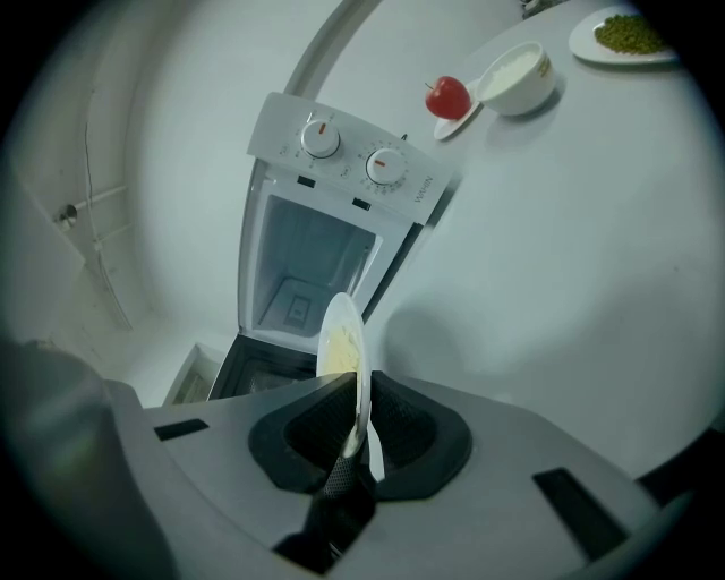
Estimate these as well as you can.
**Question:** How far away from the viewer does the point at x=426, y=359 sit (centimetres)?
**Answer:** 16.1 centimetres

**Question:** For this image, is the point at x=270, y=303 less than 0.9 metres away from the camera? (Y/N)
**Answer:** Y

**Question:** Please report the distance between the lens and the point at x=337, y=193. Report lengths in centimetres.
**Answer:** 21.0 centimetres

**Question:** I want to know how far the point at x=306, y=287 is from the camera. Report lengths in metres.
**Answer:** 0.553 metres

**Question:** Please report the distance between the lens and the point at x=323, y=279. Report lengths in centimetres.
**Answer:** 56.8 centimetres

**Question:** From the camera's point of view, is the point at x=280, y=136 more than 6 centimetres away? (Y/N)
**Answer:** Y

